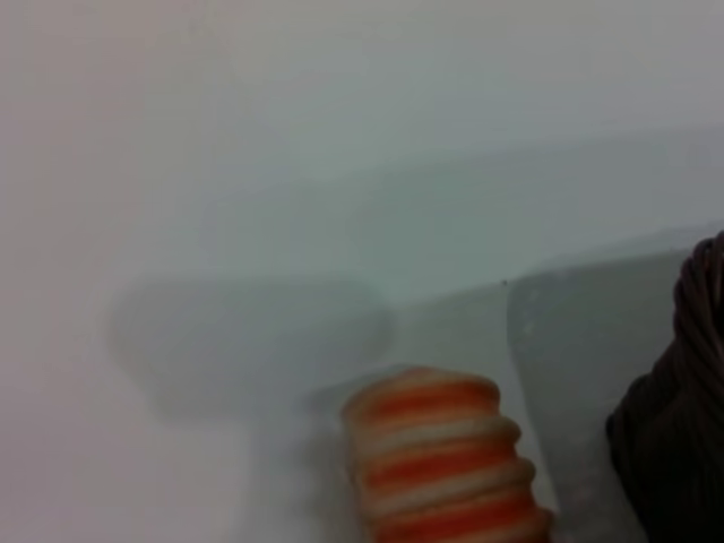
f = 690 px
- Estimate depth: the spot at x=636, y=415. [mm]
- 238 mm
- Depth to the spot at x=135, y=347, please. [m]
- 0.26 m
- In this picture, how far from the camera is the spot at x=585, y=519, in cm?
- 25 cm
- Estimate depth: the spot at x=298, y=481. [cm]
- 24 cm
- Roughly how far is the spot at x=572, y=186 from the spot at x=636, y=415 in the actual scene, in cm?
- 12 cm
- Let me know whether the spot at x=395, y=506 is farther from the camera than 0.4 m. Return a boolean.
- false
